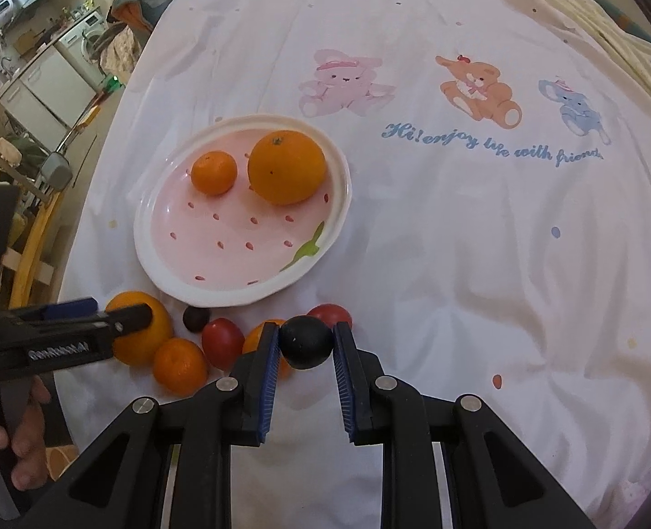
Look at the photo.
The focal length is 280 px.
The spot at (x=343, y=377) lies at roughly 8.9 cm from the camera.
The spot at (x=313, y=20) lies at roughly 33.7 cm from the camera.
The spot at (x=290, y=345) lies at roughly 11.4 cm from the camera.
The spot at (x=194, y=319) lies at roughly 20.0 cm from the camera.
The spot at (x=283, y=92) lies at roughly 29.0 cm from the camera.
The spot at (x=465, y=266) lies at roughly 19.1 cm from the camera.
